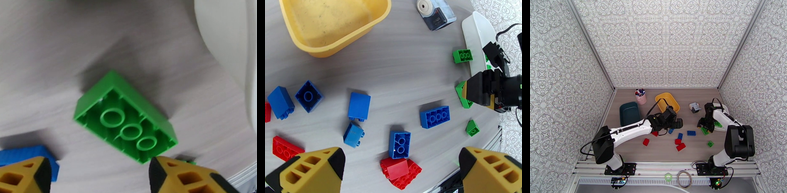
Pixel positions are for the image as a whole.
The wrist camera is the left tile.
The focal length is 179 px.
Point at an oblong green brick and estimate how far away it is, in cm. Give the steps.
Location: (125, 123)
Edge pixels: (108, 143), (147, 100)
Size in the image = sqrt((147 - 108)**2 + (143 - 100)**2) = 58 px
True size ~ 3.4 cm
Depth = focal length * true size / size in the image = 179 * 3.4 / 58 = 10.5 cm
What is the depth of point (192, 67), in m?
0.100
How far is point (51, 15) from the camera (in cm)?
8.8
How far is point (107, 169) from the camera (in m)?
0.154
